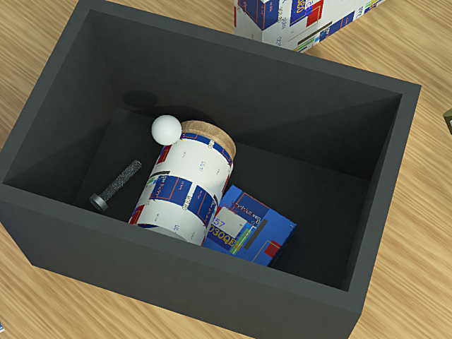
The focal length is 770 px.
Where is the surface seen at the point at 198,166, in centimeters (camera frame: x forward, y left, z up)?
(69.5, 2.5, 0.3)

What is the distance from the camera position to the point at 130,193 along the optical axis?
77.2 cm

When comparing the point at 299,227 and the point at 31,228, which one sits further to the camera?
the point at 299,227

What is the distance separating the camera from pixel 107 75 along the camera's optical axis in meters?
0.76

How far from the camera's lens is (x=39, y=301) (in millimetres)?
728

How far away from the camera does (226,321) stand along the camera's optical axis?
69.0 centimetres

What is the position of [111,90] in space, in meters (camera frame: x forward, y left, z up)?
(0.783, 0.116, 0.081)

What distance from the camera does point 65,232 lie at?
60.8cm

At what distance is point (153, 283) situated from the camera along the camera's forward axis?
0.66m

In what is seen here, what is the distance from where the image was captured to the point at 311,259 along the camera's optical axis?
0.74 m

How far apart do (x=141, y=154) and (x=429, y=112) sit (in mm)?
304

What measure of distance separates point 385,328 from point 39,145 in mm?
352

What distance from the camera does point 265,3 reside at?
0.72 m

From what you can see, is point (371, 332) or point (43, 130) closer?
point (43, 130)

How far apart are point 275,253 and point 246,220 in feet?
0.14

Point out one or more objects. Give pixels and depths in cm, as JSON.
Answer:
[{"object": "box", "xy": [248, 229], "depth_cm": 72.7}, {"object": "bolt", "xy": [114, 186], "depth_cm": 76.2}]

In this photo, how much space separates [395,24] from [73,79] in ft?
1.25
